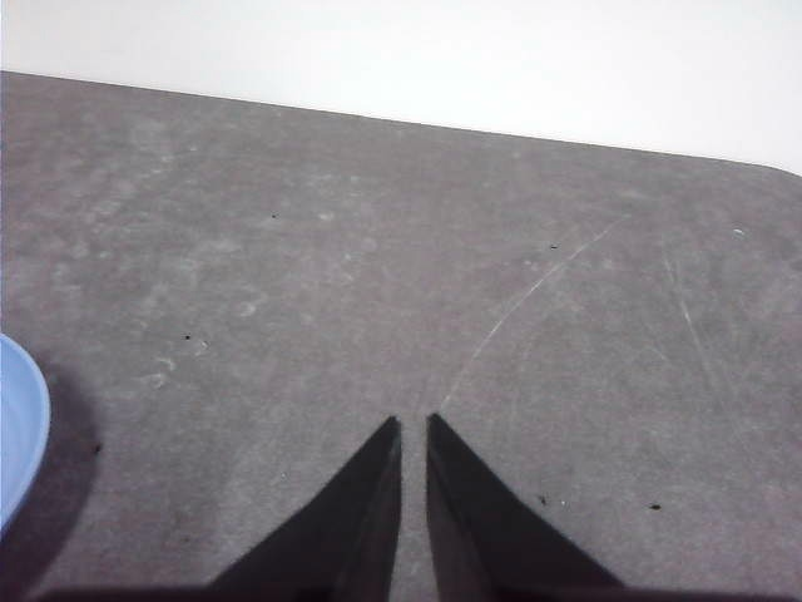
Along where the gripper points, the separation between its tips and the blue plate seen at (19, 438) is 9.8 cm.
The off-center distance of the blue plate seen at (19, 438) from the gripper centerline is 16.6 cm to the left.
